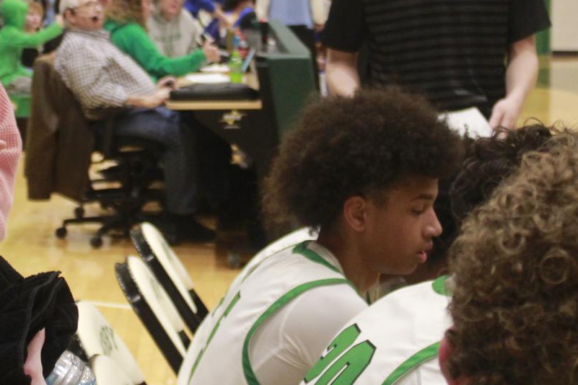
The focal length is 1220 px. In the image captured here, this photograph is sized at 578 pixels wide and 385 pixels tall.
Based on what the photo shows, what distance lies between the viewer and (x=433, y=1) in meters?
3.35

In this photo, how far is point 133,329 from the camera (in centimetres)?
524

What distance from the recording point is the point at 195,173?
694cm

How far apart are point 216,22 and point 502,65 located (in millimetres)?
8945

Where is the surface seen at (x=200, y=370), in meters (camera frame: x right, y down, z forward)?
(-0.16, 0.32, 2.21)

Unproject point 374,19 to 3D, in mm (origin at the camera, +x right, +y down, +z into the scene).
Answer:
(240, -487, 3425)

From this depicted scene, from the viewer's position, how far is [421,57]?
3.37 metres

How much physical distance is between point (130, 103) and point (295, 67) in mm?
1563

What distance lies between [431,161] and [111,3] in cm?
556

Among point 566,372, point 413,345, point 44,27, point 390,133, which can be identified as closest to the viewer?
point 566,372

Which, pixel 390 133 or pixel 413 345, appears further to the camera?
pixel 390 133

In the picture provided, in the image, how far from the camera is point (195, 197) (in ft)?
22.9

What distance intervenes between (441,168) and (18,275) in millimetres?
1415

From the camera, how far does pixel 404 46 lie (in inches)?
133

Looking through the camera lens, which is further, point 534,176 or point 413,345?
point 413,345

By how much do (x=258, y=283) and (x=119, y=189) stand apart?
5.18 m

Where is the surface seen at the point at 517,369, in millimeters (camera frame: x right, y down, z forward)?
(163, 127, 907)

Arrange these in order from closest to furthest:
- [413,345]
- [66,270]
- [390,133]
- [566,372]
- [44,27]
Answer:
[566,372]
[413,345]
[390,133]
[66,270]
[44,27]

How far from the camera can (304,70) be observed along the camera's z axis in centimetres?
558

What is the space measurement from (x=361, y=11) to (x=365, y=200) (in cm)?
119

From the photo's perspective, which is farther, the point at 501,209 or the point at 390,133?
the point at 390,133

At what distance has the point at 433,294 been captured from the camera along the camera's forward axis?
5.95ft

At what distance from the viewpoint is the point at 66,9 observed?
6.93m
